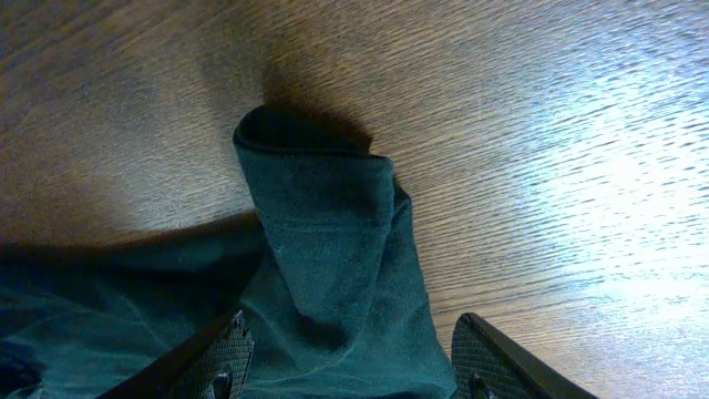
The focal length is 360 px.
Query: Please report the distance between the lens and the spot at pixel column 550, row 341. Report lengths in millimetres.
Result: 184 millimetres
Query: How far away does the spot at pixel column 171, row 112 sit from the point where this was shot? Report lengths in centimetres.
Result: 13.1 centimetres
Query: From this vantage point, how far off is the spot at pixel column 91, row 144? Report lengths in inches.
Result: 5.6 inches
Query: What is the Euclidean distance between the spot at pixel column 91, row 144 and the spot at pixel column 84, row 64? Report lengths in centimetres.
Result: 3.3 centimetres
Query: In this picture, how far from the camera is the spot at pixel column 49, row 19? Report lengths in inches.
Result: 4.6 inches
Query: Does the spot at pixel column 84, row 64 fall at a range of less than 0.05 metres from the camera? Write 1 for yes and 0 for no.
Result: 0
